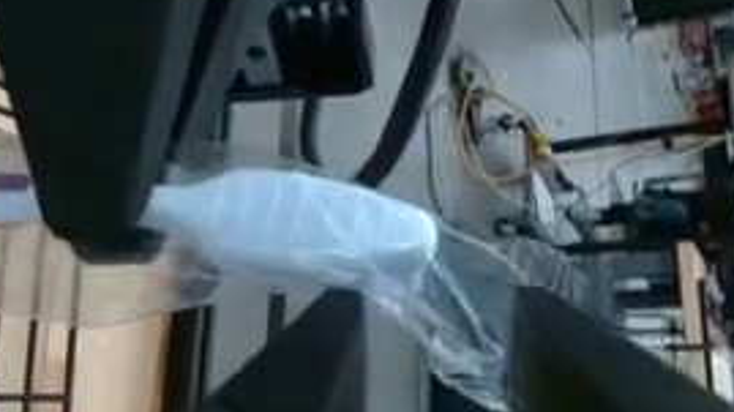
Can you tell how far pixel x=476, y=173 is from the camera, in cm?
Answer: 362.1
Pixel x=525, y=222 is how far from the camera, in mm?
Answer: 3862
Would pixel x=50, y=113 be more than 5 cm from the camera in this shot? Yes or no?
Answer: yes
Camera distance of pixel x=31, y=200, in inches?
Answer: 4.8
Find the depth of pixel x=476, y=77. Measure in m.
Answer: 3.725
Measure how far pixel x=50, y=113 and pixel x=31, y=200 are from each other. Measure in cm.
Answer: 1.5
